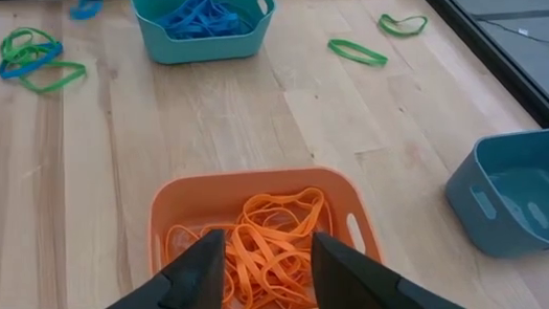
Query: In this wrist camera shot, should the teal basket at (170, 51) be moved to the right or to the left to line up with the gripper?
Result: right
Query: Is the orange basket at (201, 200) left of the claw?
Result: yes
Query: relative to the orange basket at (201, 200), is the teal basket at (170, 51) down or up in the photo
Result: up
